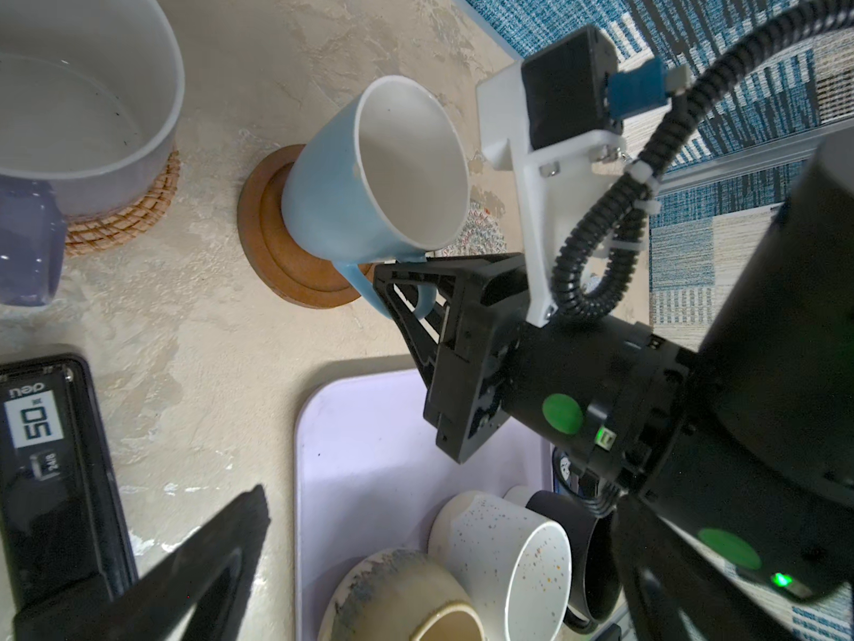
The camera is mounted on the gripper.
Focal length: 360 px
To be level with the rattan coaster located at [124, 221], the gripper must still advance 13.2 cm.
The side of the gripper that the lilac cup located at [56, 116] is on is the left.
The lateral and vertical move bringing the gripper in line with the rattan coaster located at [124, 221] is 16.5 cm to the left and 4.1 cm up.
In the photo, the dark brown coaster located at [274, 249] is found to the left of the gripper.
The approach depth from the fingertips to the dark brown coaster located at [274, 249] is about 16.8 cm.
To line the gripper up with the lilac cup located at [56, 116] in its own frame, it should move 18.9 cm to the left and 8.9 cm up.
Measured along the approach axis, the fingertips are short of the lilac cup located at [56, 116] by 14.2 cm.
